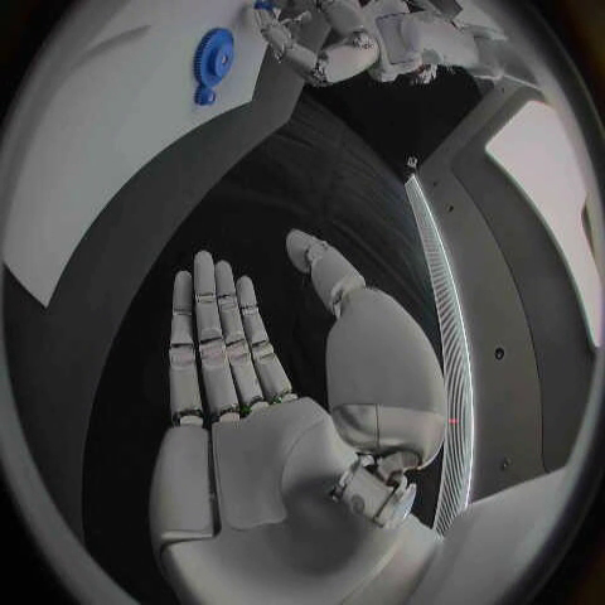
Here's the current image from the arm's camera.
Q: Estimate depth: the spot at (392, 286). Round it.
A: 1.08m
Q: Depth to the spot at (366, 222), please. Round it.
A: 1.15m
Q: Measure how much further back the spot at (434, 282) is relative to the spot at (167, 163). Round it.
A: 1.46m
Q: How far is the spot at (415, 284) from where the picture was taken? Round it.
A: 1.34m
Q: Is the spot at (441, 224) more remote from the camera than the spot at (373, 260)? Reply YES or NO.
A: YES
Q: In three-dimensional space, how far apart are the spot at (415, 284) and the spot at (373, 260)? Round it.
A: 0.66m
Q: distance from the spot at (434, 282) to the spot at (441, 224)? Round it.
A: 0.72m
